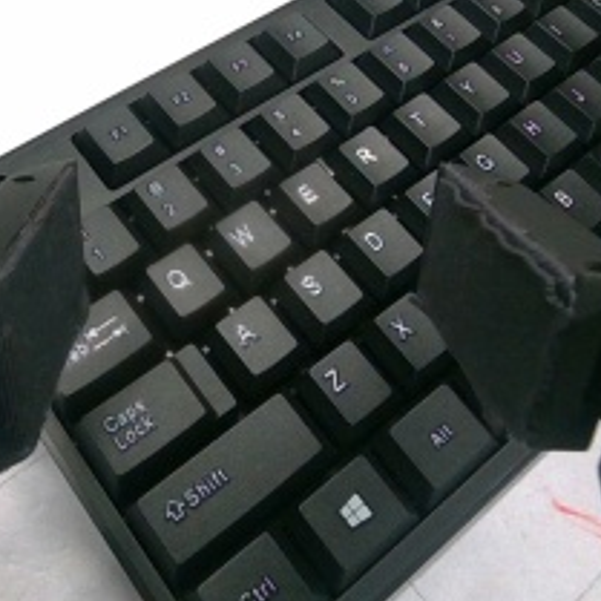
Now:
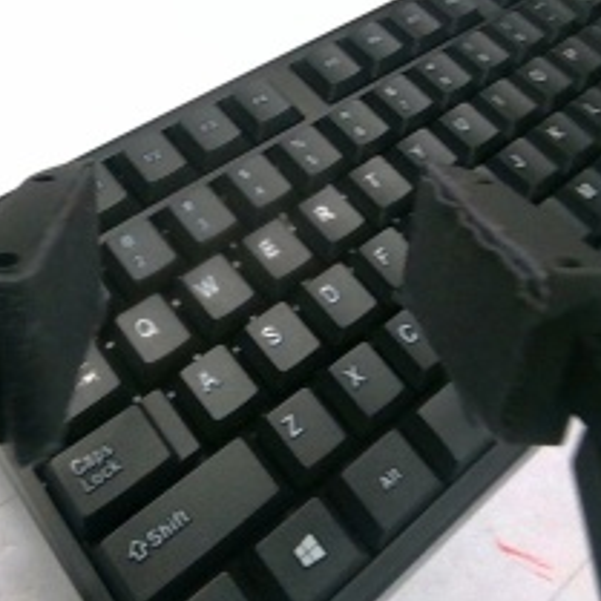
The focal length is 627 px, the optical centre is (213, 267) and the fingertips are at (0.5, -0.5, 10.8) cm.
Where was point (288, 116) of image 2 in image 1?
[326, 52]
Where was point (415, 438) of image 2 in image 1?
[467, 393]
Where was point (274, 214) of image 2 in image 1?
[312, 157]
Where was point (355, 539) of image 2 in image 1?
[403, 498]
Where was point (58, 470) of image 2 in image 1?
[89, 429]
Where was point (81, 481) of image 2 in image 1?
[115, 439]
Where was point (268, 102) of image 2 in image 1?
[304, 37]
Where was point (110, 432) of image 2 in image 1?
[143, 389]
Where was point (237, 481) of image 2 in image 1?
[277, 439]
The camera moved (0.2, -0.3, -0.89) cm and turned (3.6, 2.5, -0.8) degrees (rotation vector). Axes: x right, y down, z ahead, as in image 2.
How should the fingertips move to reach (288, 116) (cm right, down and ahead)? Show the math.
In image 1: (326, 52)
Lens distortion: small
With the camera's turn undone = (326, 52) rotated by (-3.6, -2.5, 0.8) degrees = (299, 98)
Disparity in y = 98 − 116 = -18 px
Pixels from centre = 98 − 267 = -169 px
Depth = (focal length × move down − pixels from centre × move ahead) ÷ disparity = (627 × (-0.3) − (-169) × (-0.89)) ÷ (-18) = (-188.1 − 150.41) ÷ (-18) = -338.51 ÷ (-18) = 18.8 cm
Right of the camera = (x − centre x) × depth ÷ focal length = (288 − 213) × 18.8 ÷ 627 = 2.2 cm
Down from the camera = (y − centre y) × depth ÷ focal length = (116 − 267) × 18.8 ÷ 627 = -4.5 cm
Offset = (right, down, depth) − fingertips = (2.2, -4.5, 18.8) − (0.5, -0.5, 10.8) = (1.7, -4.0, 8.0) cm
Would the fingertips close on that exact spot? no
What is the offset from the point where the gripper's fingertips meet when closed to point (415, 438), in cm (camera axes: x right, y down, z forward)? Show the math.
In image 1: (467, 393)
Lens distortion: small
With the camera's turn undone = (467, 393) rotated by (-3.6, -2.5, 0.8) degrees = (437, 435)
Disparity in x = 437 − 415 = 22 px
Pixels from centre = 437 − 213 = 224 px
Depth = (focal length × move right − pixels from centre × move ahead) ÷ disparity = (627 × 0.2 − 224 × (-0.89)) ÷ 22 = (125.4 − (-199.36)) ÷ 22 = 324.76 ÷ 22 = 14.8 cm
Right of the camera = (x − centre x) × depth ÷ focal length = (415 − 213) × 14.8 ÷ 627 = 4.8 cm
Down from the camera = (y − centre y) × depth ÷ focal length = (438 − 267) × 14.8 ÷ 627 = 4.0 cm
Offset = (right, down, depth) − fingertips = (4.8, 4.0, 14.8) − (0.5, -0.5, 10.8) = (4.3, 4.5, 4.0) cm
Would the fingertips close on that exact spot? no
